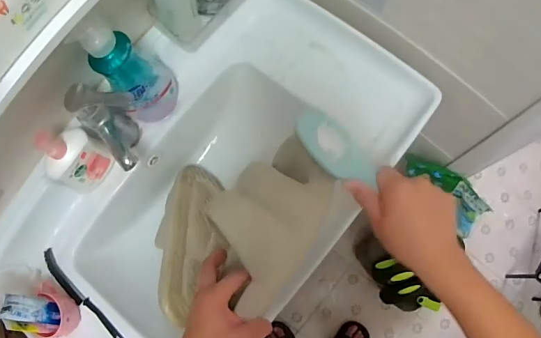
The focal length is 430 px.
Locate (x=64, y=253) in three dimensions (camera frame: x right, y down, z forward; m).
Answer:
(-0.383, 0.154, 0.726)

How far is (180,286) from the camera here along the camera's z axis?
70.0 cm

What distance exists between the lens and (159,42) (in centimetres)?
71.9

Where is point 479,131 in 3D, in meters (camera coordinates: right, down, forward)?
(0.404, -0.074, 0.763)

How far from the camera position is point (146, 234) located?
2.669ft

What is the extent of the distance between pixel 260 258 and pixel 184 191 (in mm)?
333

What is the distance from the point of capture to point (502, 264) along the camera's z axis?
57.23 inches

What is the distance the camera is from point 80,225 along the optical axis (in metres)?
0.74

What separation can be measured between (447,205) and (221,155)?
53.2 centimetres

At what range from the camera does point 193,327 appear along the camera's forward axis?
0.47m

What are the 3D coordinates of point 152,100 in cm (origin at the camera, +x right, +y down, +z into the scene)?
(-19.4, -11.3, 68.3)

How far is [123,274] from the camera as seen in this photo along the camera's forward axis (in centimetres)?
79.2

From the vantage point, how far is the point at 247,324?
46.5 centimetres

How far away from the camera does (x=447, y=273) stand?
0.40m
